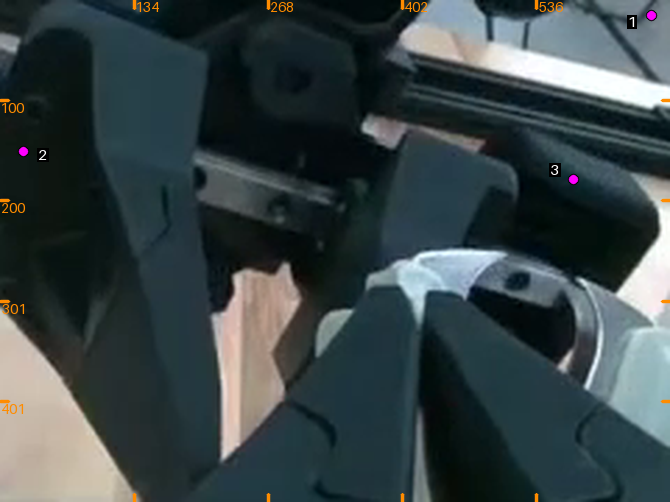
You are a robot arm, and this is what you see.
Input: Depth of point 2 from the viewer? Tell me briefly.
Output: 15.2cm, roughly.
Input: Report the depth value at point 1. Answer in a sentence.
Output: That's 397.8cm.
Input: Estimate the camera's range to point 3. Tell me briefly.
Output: About 19.6cm.
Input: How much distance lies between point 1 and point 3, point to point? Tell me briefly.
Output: Estimated: 415.4cm.
